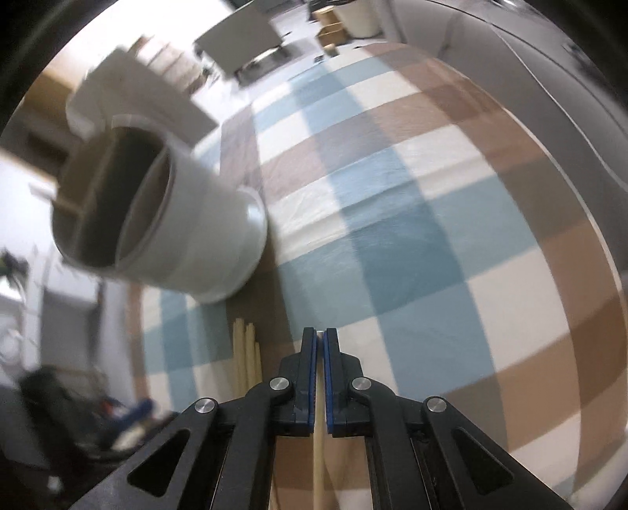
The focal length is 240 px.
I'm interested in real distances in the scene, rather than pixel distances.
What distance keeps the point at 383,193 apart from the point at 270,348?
160 mm

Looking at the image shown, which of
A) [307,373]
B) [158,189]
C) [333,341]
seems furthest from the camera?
[158,189]

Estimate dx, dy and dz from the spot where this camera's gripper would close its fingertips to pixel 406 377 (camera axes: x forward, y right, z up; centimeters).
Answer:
(1.7, 5.7, -3.5)

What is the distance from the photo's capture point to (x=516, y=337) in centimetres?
11.9

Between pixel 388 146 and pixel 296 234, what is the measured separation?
11.9 cm

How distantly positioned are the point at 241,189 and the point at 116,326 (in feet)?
1.29

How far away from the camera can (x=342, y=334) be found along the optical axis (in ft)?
0.57

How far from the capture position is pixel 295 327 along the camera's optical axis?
7.48 inches

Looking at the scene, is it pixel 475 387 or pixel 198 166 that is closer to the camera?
pixel 475 387

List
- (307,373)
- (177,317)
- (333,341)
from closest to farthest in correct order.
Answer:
(307,373) → (333,341) → (177,317)

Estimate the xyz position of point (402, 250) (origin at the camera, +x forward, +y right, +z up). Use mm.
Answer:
(169, 60, 16)

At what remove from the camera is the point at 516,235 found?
0.13 m

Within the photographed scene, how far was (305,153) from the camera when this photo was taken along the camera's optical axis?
9.33 inches

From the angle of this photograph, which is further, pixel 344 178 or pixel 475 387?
pixel 344 178

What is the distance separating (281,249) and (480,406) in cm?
20.6

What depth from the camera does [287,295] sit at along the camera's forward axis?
0.658 ft

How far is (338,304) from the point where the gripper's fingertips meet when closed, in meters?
0.05

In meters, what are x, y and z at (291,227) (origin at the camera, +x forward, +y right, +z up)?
(0.217, -0.026, 0.041)

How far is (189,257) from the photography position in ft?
0.57

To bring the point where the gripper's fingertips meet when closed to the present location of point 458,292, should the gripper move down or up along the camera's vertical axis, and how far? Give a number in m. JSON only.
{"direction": "up", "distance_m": 0.023}

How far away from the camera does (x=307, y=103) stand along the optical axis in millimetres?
264

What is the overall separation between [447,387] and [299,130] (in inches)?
11.67

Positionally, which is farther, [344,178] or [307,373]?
[344,178]

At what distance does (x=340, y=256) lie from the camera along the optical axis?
189 mm

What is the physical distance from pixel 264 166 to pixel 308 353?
233mm

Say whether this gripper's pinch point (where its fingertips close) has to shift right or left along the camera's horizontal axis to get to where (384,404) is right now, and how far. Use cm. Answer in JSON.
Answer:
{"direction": "right", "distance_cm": 2.0}

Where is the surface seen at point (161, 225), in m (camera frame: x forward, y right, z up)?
(0.144, -0.113, 0.034)
